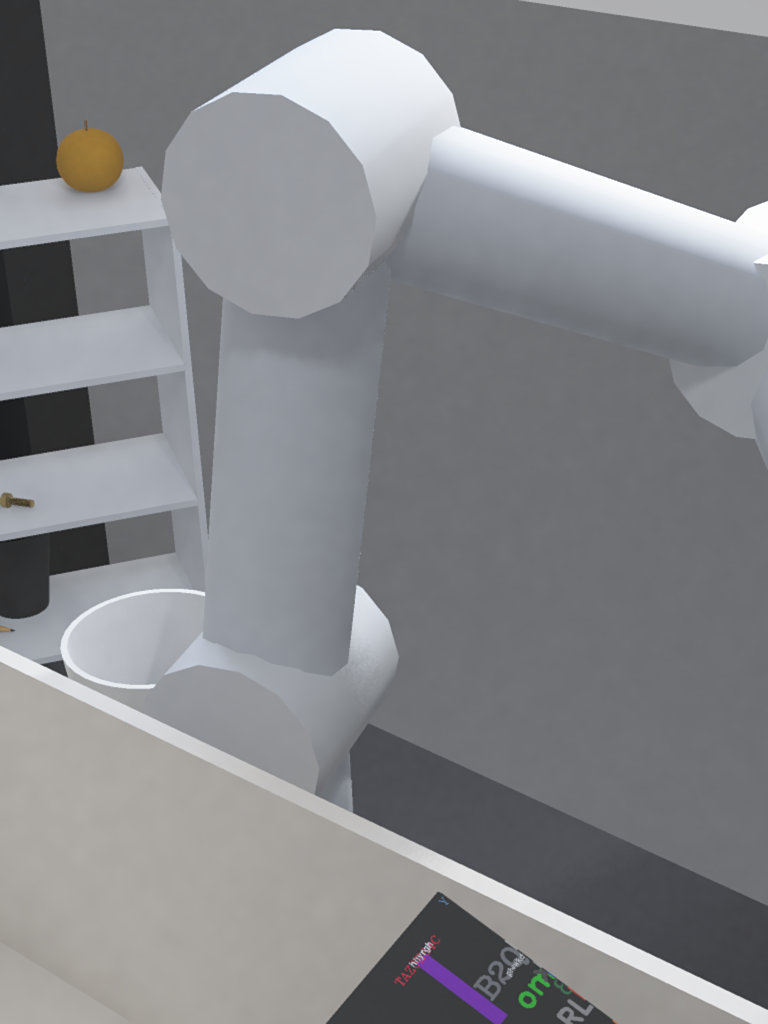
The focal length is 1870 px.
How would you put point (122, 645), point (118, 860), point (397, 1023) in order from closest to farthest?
point (397, 1023) < point (118, 860) < point (122, 645)

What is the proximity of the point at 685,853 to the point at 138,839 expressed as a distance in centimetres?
140.9

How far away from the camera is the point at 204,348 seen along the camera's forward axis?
133.87 inches

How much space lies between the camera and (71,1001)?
832 mm

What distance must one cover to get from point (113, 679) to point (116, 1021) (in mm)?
181

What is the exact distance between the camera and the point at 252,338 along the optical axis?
69.1 centimetres

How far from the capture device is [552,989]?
0.473 m

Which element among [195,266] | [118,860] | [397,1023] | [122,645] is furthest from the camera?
[122,645]

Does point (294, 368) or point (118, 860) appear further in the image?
point (118, 860)

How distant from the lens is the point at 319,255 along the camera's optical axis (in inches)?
25.52

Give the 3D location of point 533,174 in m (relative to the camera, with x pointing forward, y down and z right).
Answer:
(0.707, -0.127, 0.056)

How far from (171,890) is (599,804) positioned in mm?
1454

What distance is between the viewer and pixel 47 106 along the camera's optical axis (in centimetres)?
220.9

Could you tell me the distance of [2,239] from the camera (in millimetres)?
1716

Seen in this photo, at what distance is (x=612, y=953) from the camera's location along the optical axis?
601mm

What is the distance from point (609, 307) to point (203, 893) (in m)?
0.282

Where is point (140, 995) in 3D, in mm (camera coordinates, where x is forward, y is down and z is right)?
(805, 208, -105)

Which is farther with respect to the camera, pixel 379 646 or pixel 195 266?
pixel 379 646

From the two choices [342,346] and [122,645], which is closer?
[342,346]

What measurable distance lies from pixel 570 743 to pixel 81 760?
1.557 m

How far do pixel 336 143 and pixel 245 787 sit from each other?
0.238 meters

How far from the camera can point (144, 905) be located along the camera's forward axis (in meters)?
0.773

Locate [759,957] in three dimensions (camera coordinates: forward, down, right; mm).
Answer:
(844, 201, 169)
